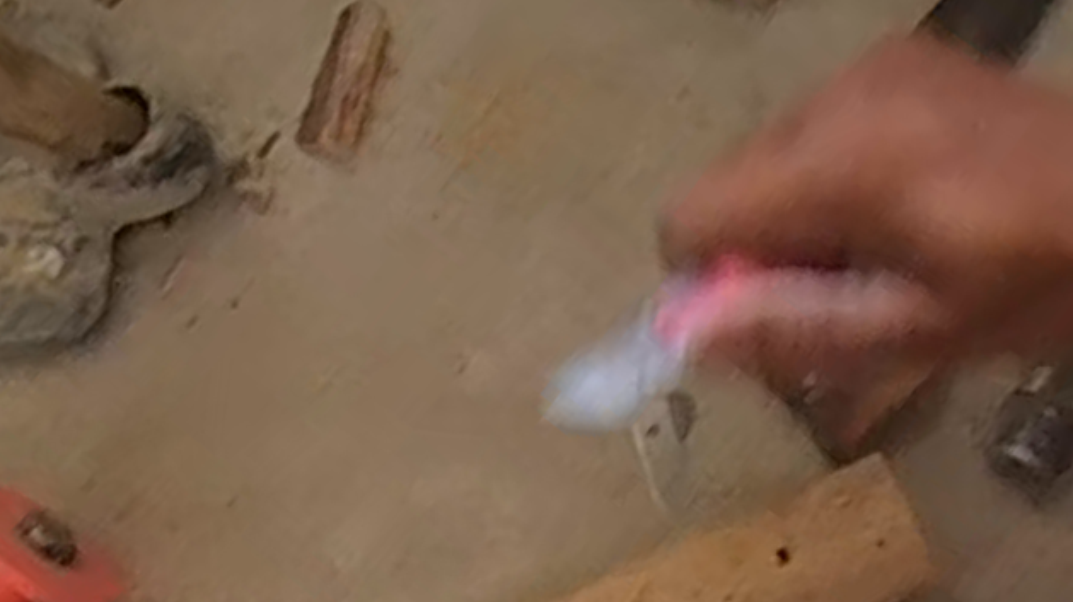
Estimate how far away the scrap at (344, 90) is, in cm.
58.8
